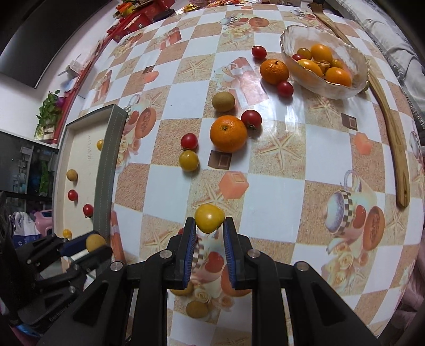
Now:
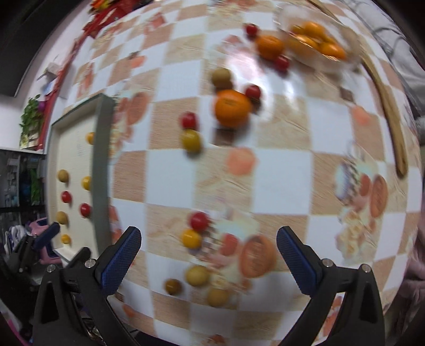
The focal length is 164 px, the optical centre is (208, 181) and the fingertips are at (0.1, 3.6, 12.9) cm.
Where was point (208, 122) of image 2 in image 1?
[207, 144]
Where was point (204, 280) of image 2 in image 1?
[188, 291]
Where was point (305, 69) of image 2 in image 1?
[308, 94]
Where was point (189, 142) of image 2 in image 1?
[186, 162]
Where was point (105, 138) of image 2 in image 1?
[114, 147]
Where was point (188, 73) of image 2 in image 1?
[195, 93]
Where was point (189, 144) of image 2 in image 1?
[186, 164]
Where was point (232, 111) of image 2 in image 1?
[226, 136]
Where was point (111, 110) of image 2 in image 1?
[122, 121]
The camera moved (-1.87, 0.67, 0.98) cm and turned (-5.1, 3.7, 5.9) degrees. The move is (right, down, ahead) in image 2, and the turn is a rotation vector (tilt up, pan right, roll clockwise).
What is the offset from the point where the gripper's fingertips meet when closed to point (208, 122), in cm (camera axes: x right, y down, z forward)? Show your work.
Match in image 1: (207, 144)
Lens distortion: small
With the camera's turn undone = (207, 144) rotated by (5.1, -3.7, -5.9) degrees = (192, 129)
Parallax in x = 192 − 208 = -16 px
Pixels from centre = 192 − 208 = -16 px
Depth = (focal length × move right − pixels from centre × move ahead) / parallax = (164 × (-1.87) − (-16) × 0.98) / (-16) = (-306.68 − (-15.68)) / (-16) = -291 / (-16) = 18.2 cm
Right of the camera ≈ 0.0 cm
Down from the camera ≈ -6.8 cm
From the fingertips = (right, down, depth) − fingertips = (0.0, -6.8, 18.2) − (0.1, 3.6, 12.9) = (-0.1, -10.4, 5.3) cm
Between the fingers? no
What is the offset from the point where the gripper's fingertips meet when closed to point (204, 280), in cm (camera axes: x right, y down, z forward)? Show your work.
Match in image 1: (188, 291)
Lens distortion: too large to triangulate
Depth ≈ 15.4 cm
Right of the camera ≈ -0.4 cm
Down from the camera ≈ 10.6 cm
From the fingertips = (right, down, depth) − fingertips = (-0.4, 10.6, 15.4) − (0.1, 3.6, 12.9) = (-0.5, 7.0, 2.5) cm
Between the fingers? no
